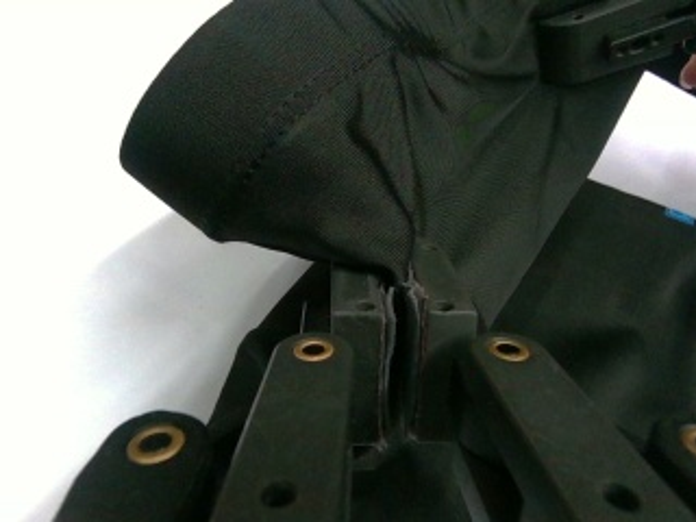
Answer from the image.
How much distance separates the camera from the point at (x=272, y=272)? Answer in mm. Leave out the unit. 192
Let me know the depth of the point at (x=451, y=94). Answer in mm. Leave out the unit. 133
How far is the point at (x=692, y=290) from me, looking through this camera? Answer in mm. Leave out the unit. 224
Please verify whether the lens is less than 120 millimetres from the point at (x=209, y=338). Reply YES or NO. NO
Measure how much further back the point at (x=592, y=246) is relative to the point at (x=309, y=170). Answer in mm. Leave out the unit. 134
